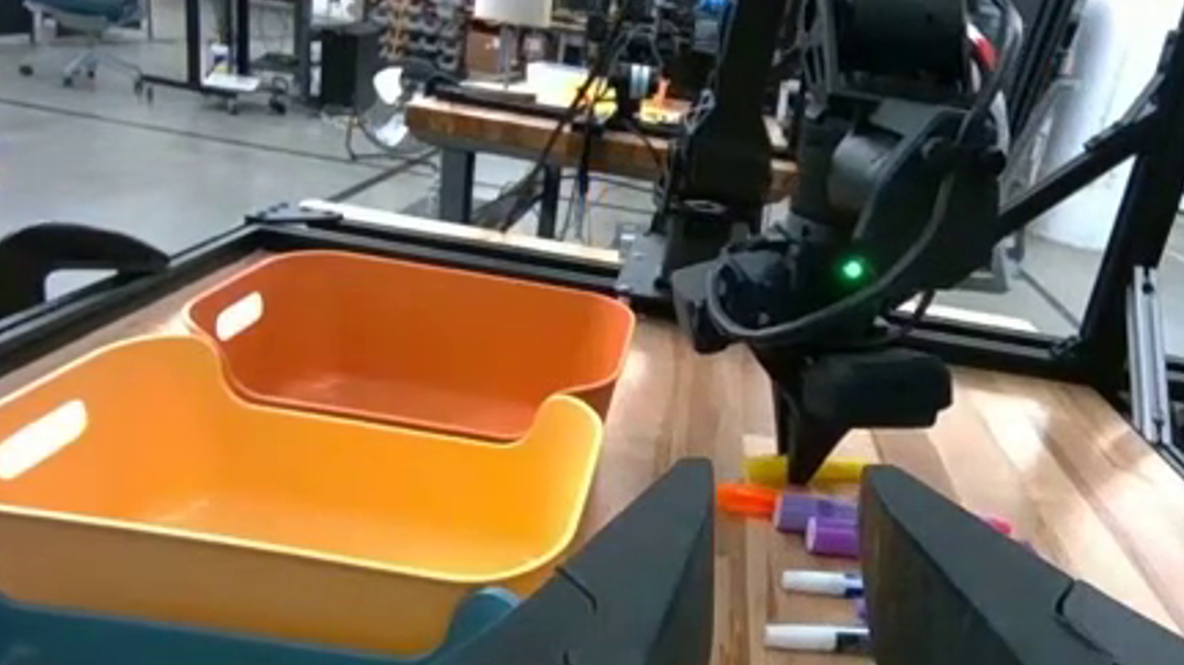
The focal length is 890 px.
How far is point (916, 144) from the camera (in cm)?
37.8
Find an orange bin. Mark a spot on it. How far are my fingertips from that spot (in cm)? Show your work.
Where the fingertips would meet: at (807, 507), depth ≈ 11.0 cm
Orange bin: at (407, 344), depth ≈ 56.2 cm
Ahead = object depth - fingertip depth = 56.2 - 11.0 = 45.2 cm
Right of the fingertips ≈ -21.1 cm
Down from the fingertips ≈ -2.3 cm
Straight-line distance = √(ahead² + right² + down²) = √(45.2² + (-21.1)² + (-2.3)²) = 49.9 cm
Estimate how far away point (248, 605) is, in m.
0.267
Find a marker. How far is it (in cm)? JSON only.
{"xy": [787, 636], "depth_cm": 40.4}
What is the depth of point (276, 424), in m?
0.410
